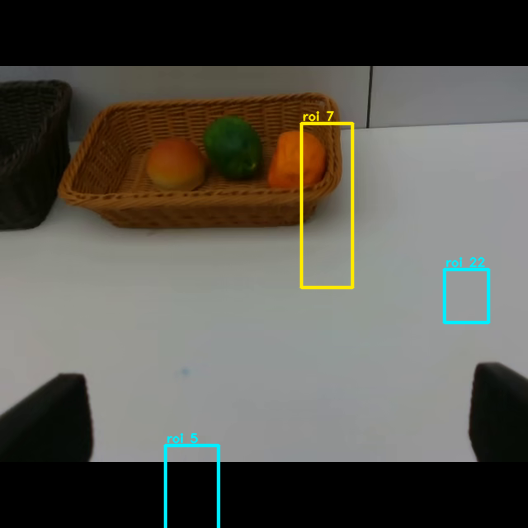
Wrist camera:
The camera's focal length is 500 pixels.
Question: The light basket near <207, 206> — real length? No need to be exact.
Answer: Approx. 30 centimetres

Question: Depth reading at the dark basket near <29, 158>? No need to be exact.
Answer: Approx. 55 centimetres

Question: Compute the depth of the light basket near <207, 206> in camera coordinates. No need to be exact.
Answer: Approx. 53 centimetres

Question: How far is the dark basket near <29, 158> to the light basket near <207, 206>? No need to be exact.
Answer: Approx. 20 centimetres

